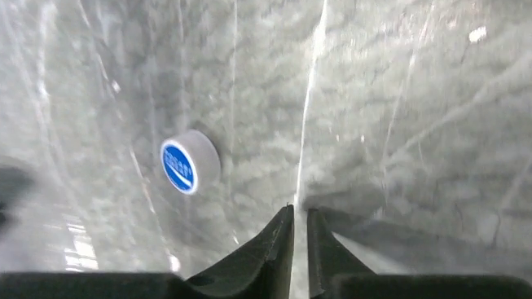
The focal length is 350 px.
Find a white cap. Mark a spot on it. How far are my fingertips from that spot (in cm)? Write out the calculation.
Where the fingertips would meet: pixel (299, 215), depth ≈ 14.9 cm
White cap: pixel (191, 160), depth ≈ 16.7 cm
Ahead = object depth − fingertip depth = 16.7 − 14.9 = 1.8 cm
Right of the fingertips ≈ -5.2 cm
Down from the fingertips ≈ -2.3 cm
Distance = √(ahead² + right² + down²) = √(1.8² + (-5.2)² + (-2.3)²) = 6.0 cm
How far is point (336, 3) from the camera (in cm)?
11.3
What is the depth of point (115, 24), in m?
0.189
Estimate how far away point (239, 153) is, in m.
0.168
